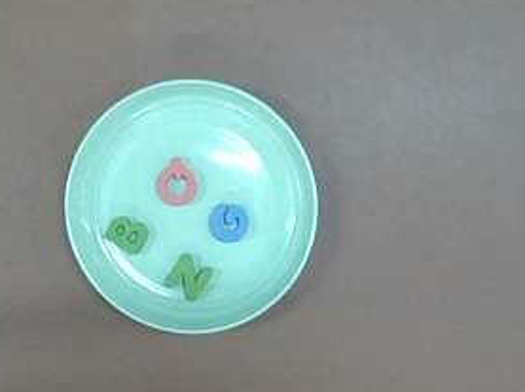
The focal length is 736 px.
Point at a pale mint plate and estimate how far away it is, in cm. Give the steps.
Pixel: (265, 150)
Edge pixels: (65, 207), (319, 207)
Size in the image = 319 - 65 = 254 px
Actual size ~ 20.1 cm
Depth = focal length * actual size / size in the image = 736 * 20.1 / 254 = 58.2 cm
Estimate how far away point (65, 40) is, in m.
0.583
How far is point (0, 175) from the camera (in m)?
0.599
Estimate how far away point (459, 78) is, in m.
0.580
